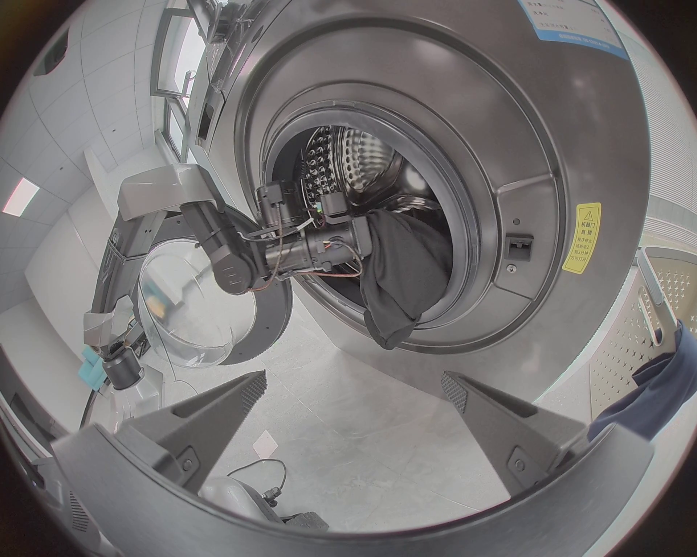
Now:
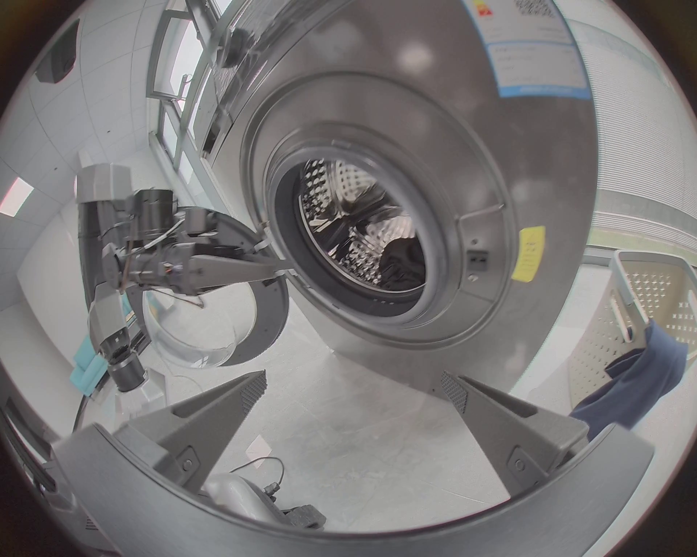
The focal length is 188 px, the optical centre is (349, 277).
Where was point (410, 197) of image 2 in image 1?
[434, 164]
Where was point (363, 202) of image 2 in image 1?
[371, 191]
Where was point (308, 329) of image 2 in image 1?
[314, 326]
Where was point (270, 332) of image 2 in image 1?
[272, 330]
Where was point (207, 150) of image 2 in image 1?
[202, 136]
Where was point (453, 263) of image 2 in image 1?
[487, 250]
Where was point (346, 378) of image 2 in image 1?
[353, 378]
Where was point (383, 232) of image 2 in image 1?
hidden
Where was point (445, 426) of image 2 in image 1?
[458, 433]
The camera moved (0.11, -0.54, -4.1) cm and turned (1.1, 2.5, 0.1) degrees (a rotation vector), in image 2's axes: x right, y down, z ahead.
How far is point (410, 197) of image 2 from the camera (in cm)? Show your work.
In image 1: (434, 164)
Lens distortion: too large to triangulate
Estimated depth ~ 16.2 cm
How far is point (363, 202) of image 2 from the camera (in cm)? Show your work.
In image 1: (371, 191)
Lens distortion: small
Without the rotation = (371, 191) rotated by (-1.1, -2.5, -0.1) degrees = (362, 196)
Shift in y = 196 - 202 = -6 px, too small to triangulate
Estimated depth ~ 54.9 cm
